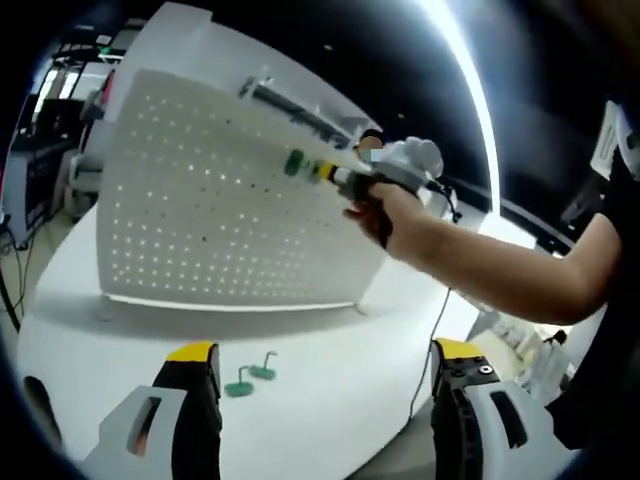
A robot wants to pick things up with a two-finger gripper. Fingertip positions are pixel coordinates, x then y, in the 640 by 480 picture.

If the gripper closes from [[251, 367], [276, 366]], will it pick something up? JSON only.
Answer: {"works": true}

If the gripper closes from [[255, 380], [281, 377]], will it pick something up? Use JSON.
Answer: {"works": false, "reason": "misses"}

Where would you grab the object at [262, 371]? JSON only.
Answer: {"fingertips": [[256, 355], [270, 377]]}

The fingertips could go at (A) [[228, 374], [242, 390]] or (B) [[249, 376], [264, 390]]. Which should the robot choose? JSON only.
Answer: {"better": "A", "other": "misses"}

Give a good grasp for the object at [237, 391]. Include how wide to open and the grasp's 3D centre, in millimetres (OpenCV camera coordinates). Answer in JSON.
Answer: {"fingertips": [[222, 370], [248, 395]], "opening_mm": 55, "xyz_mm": [-130, 204, 246]}

